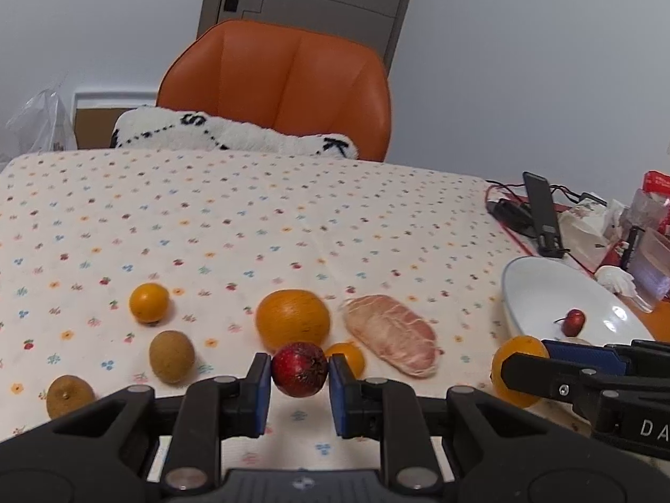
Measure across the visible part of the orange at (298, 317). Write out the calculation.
True size ≈ 4.2 cm
Endpoints: (255, 324), (329, 313)
Apparent size = √((329 − 255)² + (324 − 313)²) = 75 px
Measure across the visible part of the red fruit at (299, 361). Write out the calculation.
True size ≈ 2.2 cm
Endpoints: (299, 342), (299, 397)
Apparent size = 397 − 342 = 55 px
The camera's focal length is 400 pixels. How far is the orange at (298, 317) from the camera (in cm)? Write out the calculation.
Distance = focal length × true size / apparent size = 400 × 4.2 / 75 = 22.4 cm
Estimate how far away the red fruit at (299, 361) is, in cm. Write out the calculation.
Distance = focal length × true size / apparent size = 400 × 2.2 / 55 = 16.0 cm
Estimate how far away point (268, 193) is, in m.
0.401
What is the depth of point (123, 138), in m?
0.667
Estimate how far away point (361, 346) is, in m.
0.252
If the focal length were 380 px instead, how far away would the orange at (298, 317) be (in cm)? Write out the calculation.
Distance = focal length × true size / apparent size = 380 × 4.2 / 75 = 21.3 cm
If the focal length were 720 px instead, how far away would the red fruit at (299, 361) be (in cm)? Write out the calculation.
Distance = focal length × true size / apparent size = 720 × 2.2 / 55 = 28.8 cm
